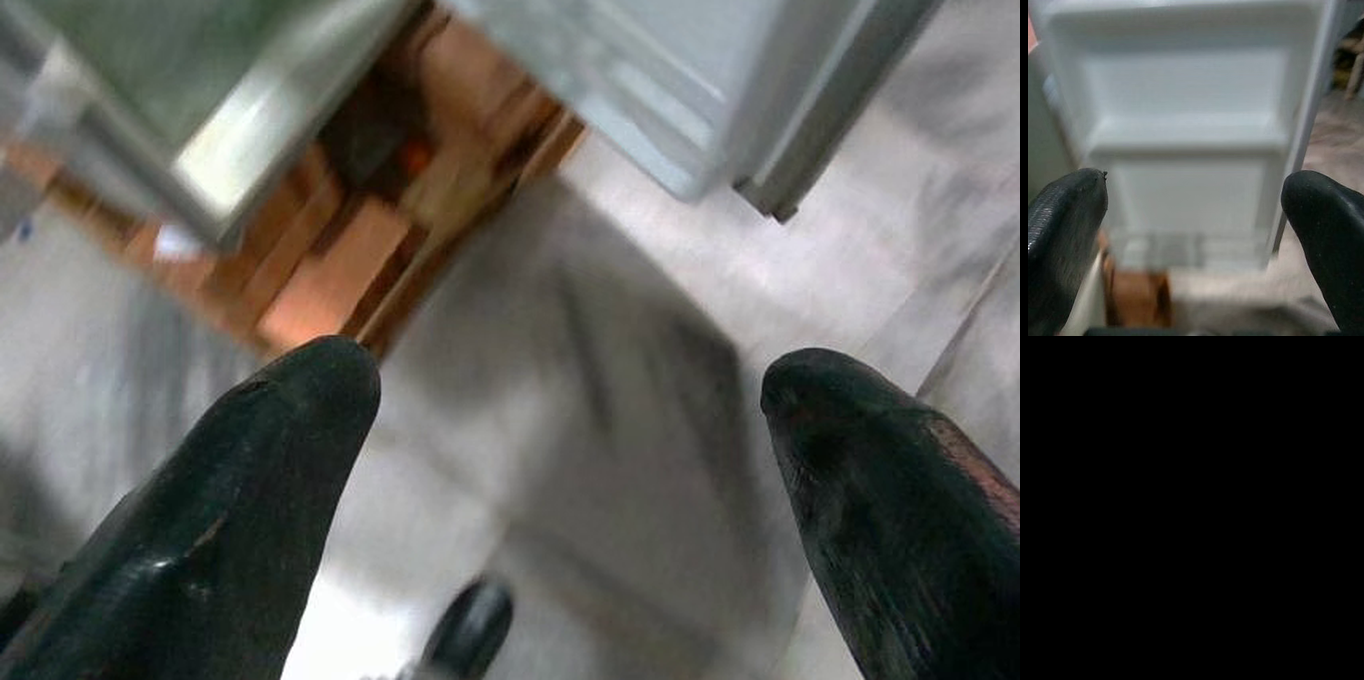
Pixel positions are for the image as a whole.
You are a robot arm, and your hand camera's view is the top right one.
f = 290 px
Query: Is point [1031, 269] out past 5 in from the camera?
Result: No.
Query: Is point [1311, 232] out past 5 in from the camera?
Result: No.
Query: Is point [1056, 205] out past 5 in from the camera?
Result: No.
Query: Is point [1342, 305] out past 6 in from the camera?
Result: No.
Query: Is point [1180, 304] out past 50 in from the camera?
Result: No.
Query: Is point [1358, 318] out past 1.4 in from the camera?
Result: Yes.
